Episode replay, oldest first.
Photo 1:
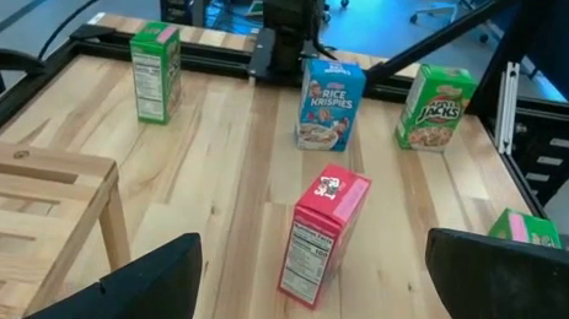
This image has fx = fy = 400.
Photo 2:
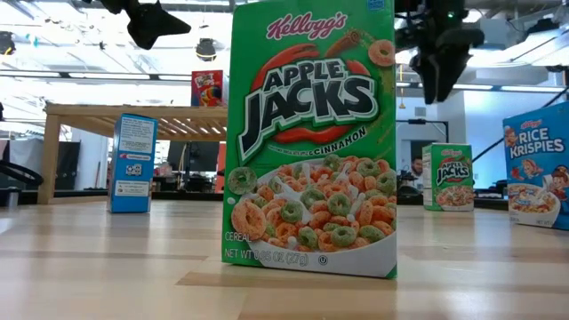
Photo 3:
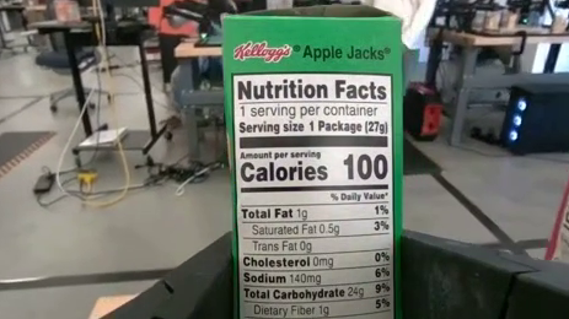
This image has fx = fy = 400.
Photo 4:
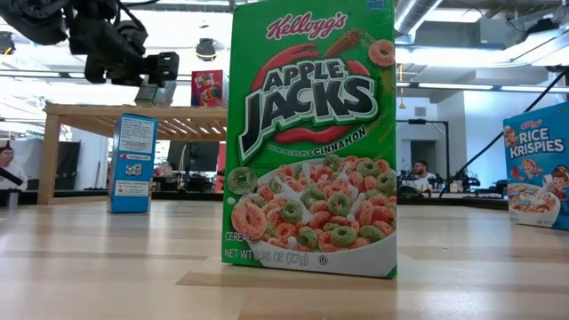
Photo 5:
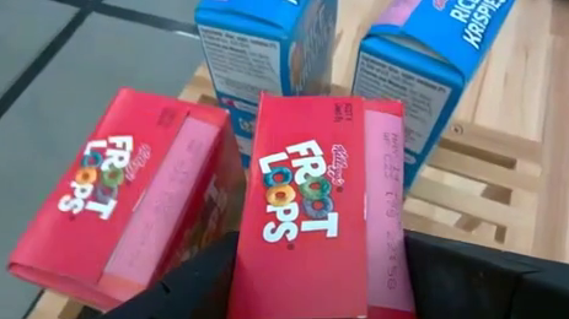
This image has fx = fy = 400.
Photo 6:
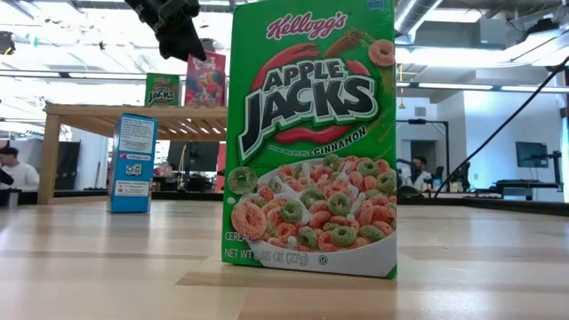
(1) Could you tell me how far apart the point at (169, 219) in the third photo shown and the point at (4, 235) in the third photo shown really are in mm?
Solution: roughly 838 mm
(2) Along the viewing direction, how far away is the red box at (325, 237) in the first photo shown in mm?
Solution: roughly 320 mm
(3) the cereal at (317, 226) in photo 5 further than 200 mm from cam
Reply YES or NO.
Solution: NO
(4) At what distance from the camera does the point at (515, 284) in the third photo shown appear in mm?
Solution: roughly 58 mm
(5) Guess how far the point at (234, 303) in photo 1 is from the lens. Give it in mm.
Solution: roughly 376 mm
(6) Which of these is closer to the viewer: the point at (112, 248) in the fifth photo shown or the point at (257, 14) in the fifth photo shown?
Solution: the point at (112, 248) in the fifth photo shown
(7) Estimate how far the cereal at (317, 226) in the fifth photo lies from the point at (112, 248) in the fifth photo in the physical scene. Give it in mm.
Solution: roughly 57 mm
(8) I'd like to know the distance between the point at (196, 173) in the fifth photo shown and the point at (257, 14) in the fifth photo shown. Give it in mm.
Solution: roughly 73 mm
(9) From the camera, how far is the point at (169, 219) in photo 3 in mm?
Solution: roughly 2156 mm
